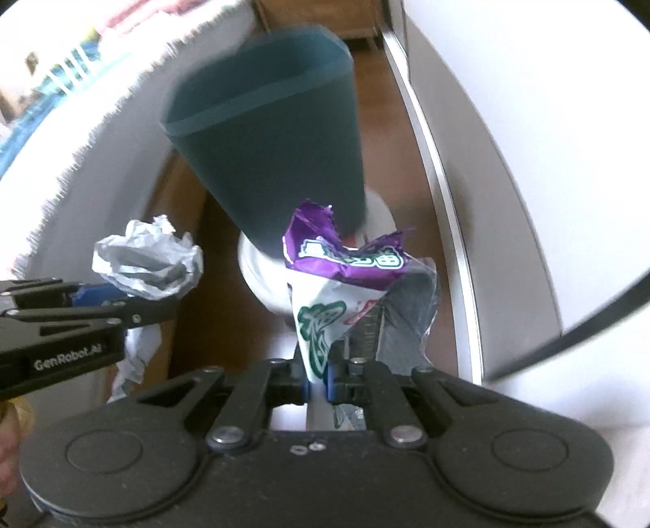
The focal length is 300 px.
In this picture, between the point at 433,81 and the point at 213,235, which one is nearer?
the point at 433,81

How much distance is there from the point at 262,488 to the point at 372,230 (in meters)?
0.483

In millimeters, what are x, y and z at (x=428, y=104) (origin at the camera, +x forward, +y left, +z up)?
(595, -253, 404)

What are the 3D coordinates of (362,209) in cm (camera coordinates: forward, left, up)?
(47.3, -6.6, 10.8)

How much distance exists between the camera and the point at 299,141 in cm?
30.7

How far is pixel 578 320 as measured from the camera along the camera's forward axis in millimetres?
158

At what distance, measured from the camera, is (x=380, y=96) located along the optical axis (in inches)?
35.98

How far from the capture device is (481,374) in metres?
0.402

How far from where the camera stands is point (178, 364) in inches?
26.05

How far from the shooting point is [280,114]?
26.9cm

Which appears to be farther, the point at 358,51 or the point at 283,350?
the point at 358,51

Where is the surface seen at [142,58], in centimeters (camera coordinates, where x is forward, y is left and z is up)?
(45.2, 40.1, 49.0)

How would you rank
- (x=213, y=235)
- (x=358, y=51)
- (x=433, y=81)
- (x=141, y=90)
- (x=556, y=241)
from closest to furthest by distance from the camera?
1. (x=556, y=241)
2. (x=141, y=90)
3. (x=433, y=81)
4. (x=213, y=235)
5. (x=358, y=51)

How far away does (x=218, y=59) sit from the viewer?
0.357 metres

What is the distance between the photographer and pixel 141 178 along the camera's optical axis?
45.1 centimetres

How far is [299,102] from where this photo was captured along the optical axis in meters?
0.262

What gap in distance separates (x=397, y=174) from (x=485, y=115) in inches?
18.46

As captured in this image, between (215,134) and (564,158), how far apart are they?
0.314 m

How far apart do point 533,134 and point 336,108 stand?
201 mm

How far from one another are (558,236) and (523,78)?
0.145 metres

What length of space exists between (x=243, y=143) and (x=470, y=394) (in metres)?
0.304

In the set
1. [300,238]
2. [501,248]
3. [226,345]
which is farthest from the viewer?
[226,345]

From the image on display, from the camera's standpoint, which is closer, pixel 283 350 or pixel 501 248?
pixel 501 248
